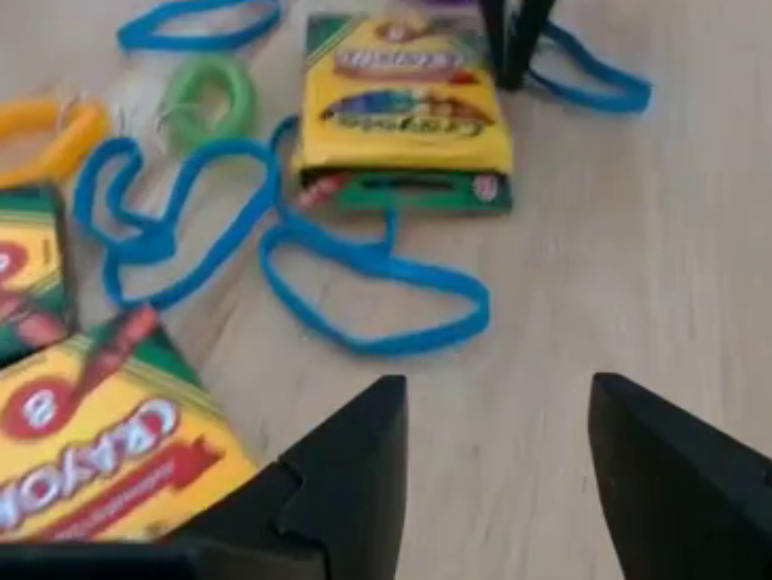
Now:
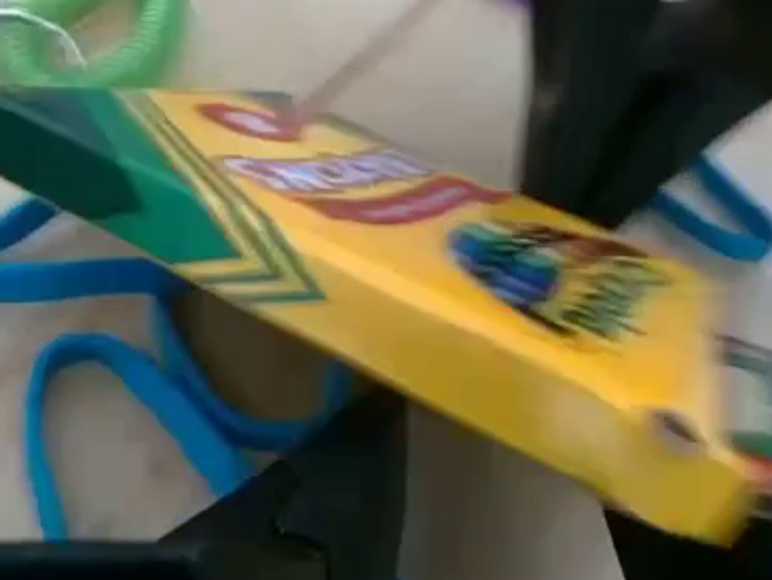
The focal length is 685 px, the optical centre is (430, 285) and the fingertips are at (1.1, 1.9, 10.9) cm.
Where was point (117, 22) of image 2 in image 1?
[215, 99]
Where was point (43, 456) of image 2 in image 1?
[279, 285]
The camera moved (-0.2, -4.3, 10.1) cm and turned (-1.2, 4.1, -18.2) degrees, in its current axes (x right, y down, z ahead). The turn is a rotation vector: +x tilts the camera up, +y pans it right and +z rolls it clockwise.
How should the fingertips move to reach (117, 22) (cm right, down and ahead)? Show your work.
In image 1: (215, 99)
Lens distortion: small
Without the rotation = (215, 99) rotated by (1.2, -4.1, 18.2) degrees = (233, 12)
Shift in x = 233 - 117 = 116 px
Pixels from centre = 233 - 430 = -197 px
Depth = (focal length × move right - pixels from centre × move ahead) / shift = (685 × (-0.2) - (-197) × 10.1) / 116 = (-137 - (-1989.7)) / 116 = 1852.7 / 116 = 16.0 cm
Right of the camera = (x - centre x) × depth / focal length = (117 - 430) × 16.0 / 685 = -7.3 cm
Down from the camera = (y - centre y) × depth / focal length = (22 - 285) × 16.0 / 685 = -6.1 cm
From the fingertips = (right, down, depth) - fingertips = (-7.3, -6.1, 16.0) - (1.1, 1.9, 10.9) = (-8.4, -8.0, 5.1) cm
Between the fingers? no
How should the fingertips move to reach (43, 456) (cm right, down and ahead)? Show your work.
In image 1: (279, 285)
Lens distortion: small
Without the rotation = (279, 285) rotated by (1.2, -4.1, 18.2) degrees = (237, 215)
Shift in y = 215 - 456 = -241 px
Pixels from centre = 215 - 285 = -70 px
Depth = (focal length × move down - pixels from centre × move ahead) / shift = (685 × (-4.3) - (-70) × 10.1) / (-241) = (-2945.5 - (-707)) / (-241) = -2238.5 / (-241) = 9.3 cm
Right of the camera = (x - centre x) × depth / focal length = (43 - 430) × 9.3 / 685 = -5.3 cm
Down from the camera = (y - centre y) × depth / focal length = (456 - 285) × 9.3 / 685 = 2.3 cm
From the fingertips = (right, down, depth) - fingertips = (-5.3, 2.3, 9.3) - (1.1, 1.9, 10.9) = (-6.4, 0.4, -1.6) cm
Between the fingers? no
